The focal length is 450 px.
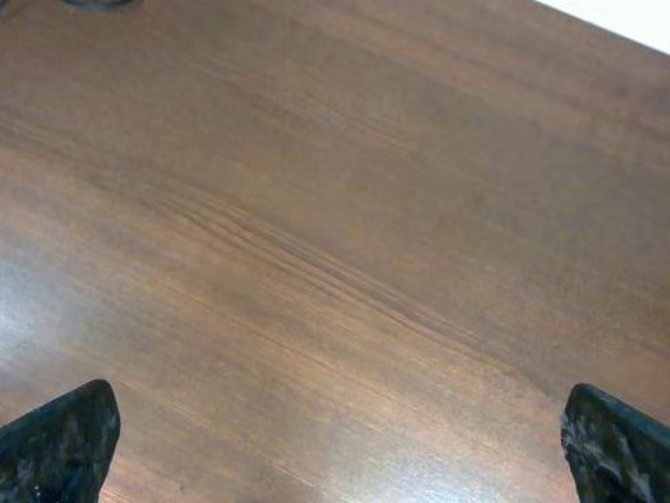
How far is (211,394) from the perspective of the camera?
0.458 m

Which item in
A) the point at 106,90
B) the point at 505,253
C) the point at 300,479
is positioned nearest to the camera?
the point at 300,479

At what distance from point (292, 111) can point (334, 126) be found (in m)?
0.051

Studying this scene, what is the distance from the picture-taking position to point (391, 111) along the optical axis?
1.688 ft

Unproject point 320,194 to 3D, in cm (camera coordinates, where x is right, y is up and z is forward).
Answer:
(-1.6, 6.2, 49.6)

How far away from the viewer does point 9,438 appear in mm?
69

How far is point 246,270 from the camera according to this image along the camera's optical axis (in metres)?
0.481

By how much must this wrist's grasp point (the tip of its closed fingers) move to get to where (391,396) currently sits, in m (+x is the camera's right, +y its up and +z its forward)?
(0.057, -0.111, 0.363)

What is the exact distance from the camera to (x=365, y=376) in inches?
18.15

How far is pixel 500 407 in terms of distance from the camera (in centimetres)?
45.6

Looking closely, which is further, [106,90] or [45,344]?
[106,90]

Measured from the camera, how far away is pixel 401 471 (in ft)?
1.459

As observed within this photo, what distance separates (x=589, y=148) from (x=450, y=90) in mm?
171

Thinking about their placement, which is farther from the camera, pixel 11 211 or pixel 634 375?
pixel 11 211

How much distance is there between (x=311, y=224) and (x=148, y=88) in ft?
0.812

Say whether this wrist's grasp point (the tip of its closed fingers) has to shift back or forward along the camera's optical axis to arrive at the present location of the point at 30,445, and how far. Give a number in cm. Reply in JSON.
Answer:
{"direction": "back", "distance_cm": 2.4}

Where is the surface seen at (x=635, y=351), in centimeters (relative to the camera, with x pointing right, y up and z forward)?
(31.5, -10.4, 46.7)

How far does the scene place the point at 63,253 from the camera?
0.484m

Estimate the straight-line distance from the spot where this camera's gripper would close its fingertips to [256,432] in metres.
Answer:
0.393

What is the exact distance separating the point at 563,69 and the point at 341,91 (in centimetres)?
26.3

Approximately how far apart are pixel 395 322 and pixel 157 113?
353mm

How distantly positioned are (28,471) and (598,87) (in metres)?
0.616

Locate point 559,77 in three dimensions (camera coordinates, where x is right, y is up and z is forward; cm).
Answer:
(26.2, 20.3, 52.3)

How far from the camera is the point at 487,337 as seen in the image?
1.538ft

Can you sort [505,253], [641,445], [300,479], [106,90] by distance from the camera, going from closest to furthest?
[641,445] < [300,479] < [505,253] < [106,90]

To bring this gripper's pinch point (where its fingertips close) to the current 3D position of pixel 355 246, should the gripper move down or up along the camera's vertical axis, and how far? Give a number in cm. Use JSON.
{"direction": "up", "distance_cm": 4.0}

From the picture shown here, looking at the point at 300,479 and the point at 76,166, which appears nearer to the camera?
the point at 300,479
